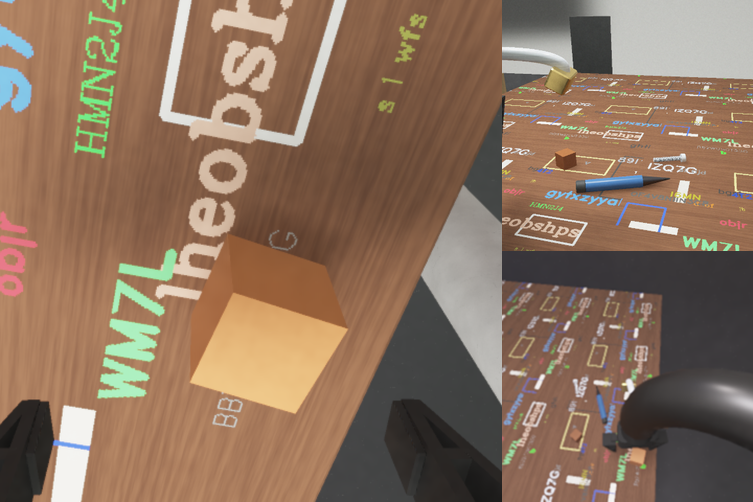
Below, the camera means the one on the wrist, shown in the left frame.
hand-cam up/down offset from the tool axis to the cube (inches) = 0.2 up
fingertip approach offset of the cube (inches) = 1.3
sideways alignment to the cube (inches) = 0.6 right
